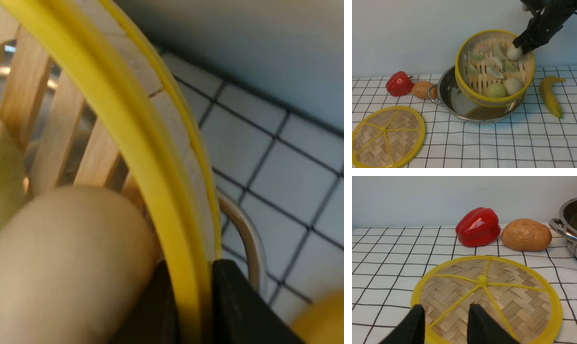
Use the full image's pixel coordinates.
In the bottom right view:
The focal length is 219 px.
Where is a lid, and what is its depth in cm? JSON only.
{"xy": [504, 296], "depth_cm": 33.4}
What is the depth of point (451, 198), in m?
0.532
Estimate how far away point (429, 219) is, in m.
0.569
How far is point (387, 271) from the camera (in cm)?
42.7
